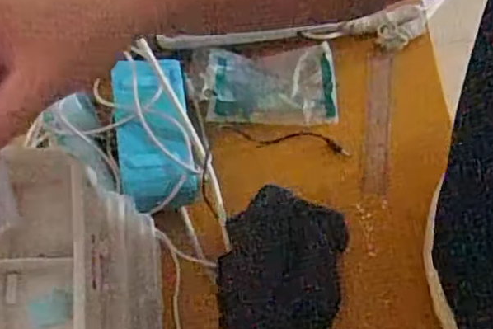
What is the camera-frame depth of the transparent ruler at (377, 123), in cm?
63.7
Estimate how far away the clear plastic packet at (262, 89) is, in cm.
64.0
